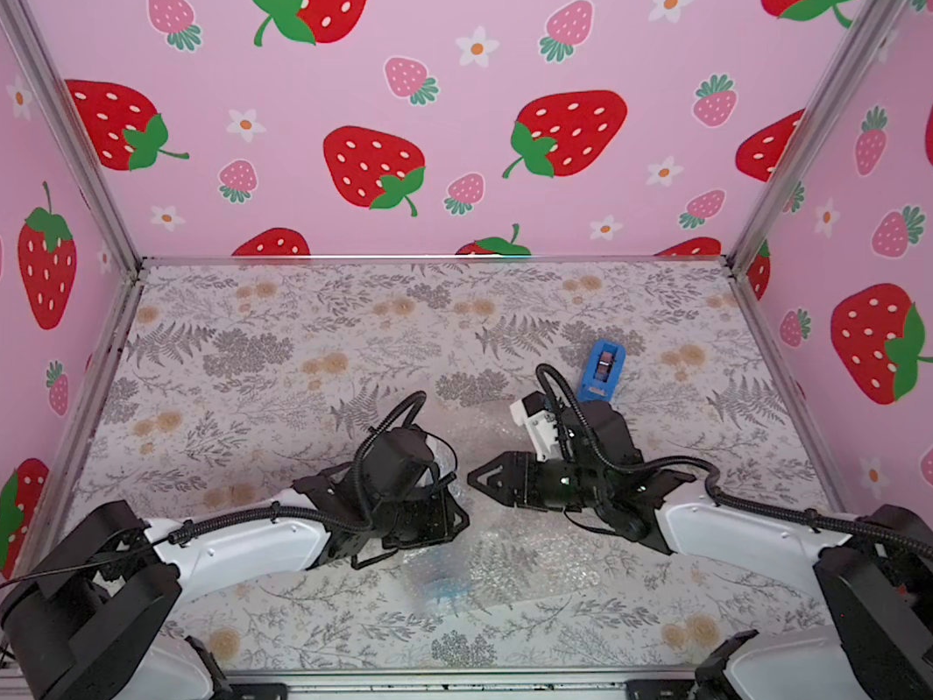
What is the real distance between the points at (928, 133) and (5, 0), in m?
1.231
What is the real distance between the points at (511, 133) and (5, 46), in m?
0.766
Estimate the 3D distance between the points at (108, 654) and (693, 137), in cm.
108.6
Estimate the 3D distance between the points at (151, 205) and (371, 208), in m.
0.405
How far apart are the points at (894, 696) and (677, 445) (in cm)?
55.3
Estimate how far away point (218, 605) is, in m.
0.839
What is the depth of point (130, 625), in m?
0.426
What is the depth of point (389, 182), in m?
1.151
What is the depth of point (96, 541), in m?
0.461
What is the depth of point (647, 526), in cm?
65.2
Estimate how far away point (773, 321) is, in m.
1.188
